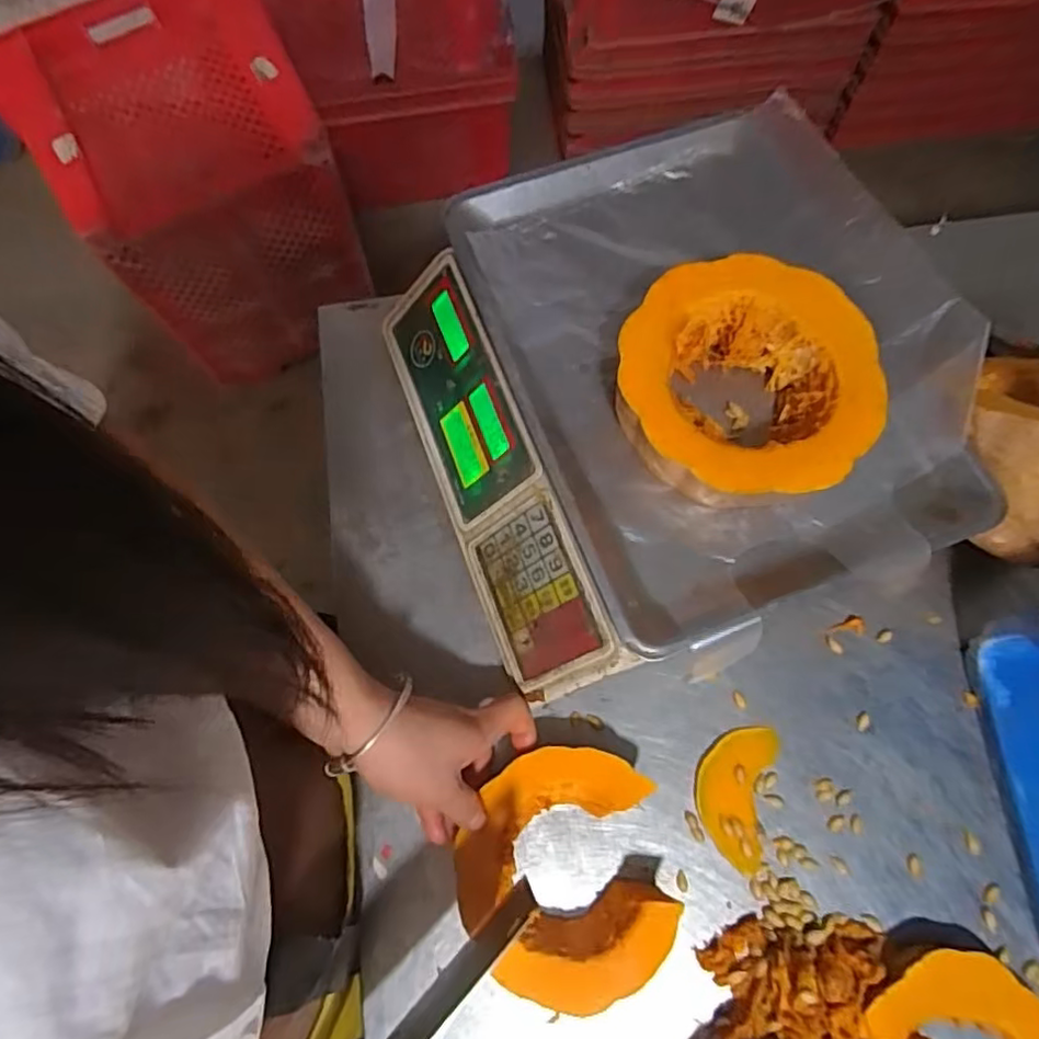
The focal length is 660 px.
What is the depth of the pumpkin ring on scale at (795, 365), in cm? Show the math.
Edges: (615, 377), (886, 379)
Physical size ≈ 16.3 cm
Size in the image = sqrt((886 - 615)^2 + (379 - 377)^2) = 271 px
Distance = focal length * physical size / size in the image = 660 * 16.3 / 271 = 39.7 cm
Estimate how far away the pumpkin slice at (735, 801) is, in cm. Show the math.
Edges: (763, 726), (741, 874)
Physical size ≈ 10.0 cm
Size in the image = sqrt((763 - 741)^2 + (874 - 726)^2) = 150 px
Distance = focal length * physical size / size in the image = 660 * 10.0 / 150 = 44.0 cm
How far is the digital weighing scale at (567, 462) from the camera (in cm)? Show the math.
Edges: (446, 513), (984, 315)
Physical size ≈ 39.4 cm
Size in the image = sqrt((984 - 446)^2 + (513 - 315)^2) = 573 px
Distance = focal length * physical size / size in the image = 660 * 39.4 / 573 = 45.4 cm
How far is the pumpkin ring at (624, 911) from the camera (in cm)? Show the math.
Edges: (563, 745), (563, 1015)
Physical size ≈ 16.8 cm
Size in the image = 1015 - 745 = 270 px
Distance = focal length * physical size / size in the image = 660 * 16.8 / 270 = 41.1 cm
